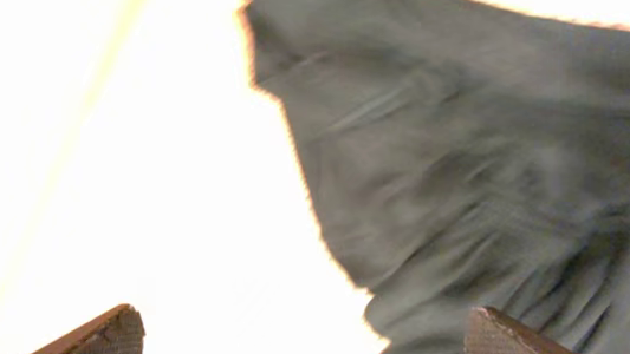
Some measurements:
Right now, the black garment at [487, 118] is 21.0 cm from the gripper tips.
